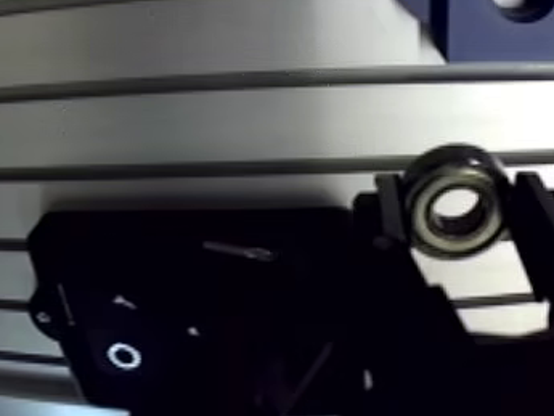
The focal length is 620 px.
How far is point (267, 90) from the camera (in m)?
0.32
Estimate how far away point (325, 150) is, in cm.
32.9
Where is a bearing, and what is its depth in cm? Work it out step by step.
Position in the image: (453, 164)
Edges: (450, 144), (462, 258)
Size in the image = √((462 - 450)² + (258 - 144)²) = 115 px
Physical size ≈ 3.5 cm
Depth = focal length × physical size / size in the image = 620 × 3.5 / 115 = 18.9 cm
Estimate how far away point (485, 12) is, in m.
0.28
